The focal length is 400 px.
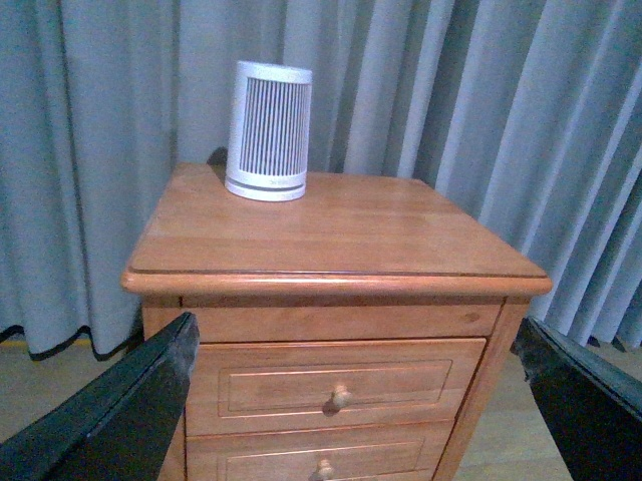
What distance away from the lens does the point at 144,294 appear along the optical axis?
37.4 cm

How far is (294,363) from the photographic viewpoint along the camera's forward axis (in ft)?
1.490

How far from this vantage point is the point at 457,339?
49.2 centimetres

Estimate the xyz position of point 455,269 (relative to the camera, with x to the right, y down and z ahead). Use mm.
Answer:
(153, 26, 453)

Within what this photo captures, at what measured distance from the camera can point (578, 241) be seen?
96.3 cm

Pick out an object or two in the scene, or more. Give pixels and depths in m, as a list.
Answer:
- orange-brown nightstand (331, 230): 0.511 m

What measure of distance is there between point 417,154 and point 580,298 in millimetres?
577

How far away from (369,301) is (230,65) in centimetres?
48.5

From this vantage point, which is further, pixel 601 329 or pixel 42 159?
pixel 601 329

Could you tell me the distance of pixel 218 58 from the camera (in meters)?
0.670

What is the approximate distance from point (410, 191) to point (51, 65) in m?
0.645

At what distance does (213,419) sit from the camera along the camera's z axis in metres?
0.465

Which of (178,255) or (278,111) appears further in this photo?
(278,111)

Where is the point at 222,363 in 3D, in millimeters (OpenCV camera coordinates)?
(-107, 127, 434)

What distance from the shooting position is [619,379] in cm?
7.6

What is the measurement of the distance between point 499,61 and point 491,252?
0.433m

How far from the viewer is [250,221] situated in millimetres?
505

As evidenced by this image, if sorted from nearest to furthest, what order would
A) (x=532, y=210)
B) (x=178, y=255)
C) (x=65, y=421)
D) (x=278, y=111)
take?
(x=65, y=421)
(x=178, y=255)
(x=278, y=111)
(x=532, y=210)
